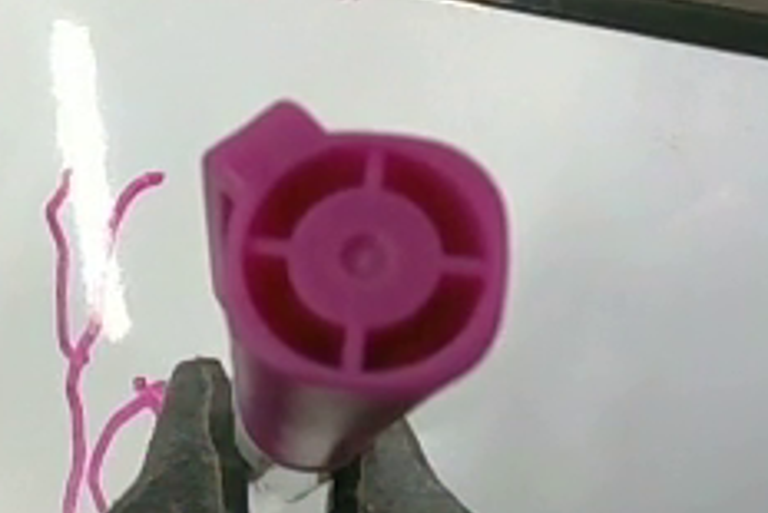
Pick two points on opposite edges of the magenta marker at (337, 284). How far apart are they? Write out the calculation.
Real size: about 1.4 cm
Opposite edges: (221, 296), (504, 267)
Apparent size = sqrt((504 - 221)^2 + (296 - 267)^2) = 284 px
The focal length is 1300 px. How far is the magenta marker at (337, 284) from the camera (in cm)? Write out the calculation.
Depth = focal length * real size / apparent size = 1300 * 1.4 / 284 = 6.4 cm
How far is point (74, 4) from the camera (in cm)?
22.3
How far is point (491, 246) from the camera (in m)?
0.06
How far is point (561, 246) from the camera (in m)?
0.19
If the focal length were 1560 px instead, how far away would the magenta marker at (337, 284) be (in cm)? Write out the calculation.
Depth = focal length * real size / apparent size = 1560 * 1.4 / 284 = 7.7 cm
